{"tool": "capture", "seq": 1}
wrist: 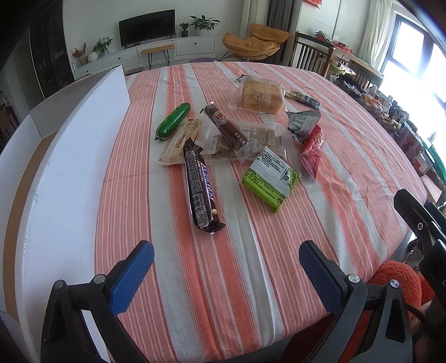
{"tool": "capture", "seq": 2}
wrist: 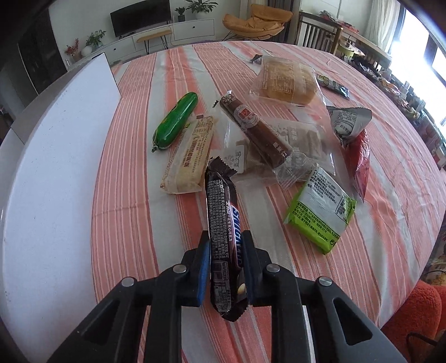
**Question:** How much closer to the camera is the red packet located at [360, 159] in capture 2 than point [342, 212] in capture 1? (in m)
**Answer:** 0.056 meters

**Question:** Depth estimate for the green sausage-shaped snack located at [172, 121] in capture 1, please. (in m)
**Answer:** 0.239 meters

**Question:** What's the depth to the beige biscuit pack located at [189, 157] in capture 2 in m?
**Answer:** 0.146 meters

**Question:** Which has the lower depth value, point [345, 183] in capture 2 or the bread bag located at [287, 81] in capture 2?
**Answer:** point [345, 183] in capture 2

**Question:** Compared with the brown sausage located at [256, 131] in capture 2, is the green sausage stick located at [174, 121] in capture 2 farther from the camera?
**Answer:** yes

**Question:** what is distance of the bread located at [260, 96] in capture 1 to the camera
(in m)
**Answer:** 0.258 meters

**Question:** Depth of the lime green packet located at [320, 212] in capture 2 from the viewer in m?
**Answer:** 0.117 meters

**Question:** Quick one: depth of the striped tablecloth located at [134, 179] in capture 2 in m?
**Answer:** 0.157 meters

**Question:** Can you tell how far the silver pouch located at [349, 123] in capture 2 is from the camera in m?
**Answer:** 0.136 meters

